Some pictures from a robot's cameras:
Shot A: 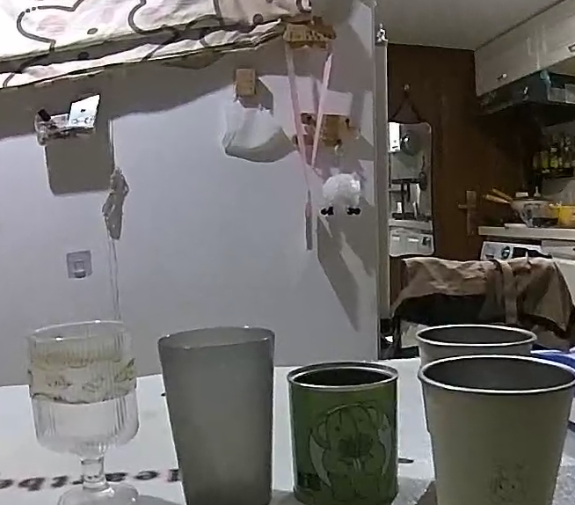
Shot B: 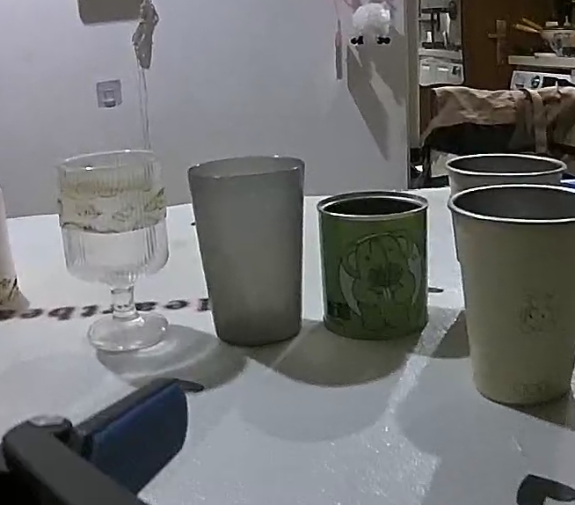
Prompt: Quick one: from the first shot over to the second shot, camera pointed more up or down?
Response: down

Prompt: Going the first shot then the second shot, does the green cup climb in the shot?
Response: yes

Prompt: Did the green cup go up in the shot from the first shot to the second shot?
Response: yes

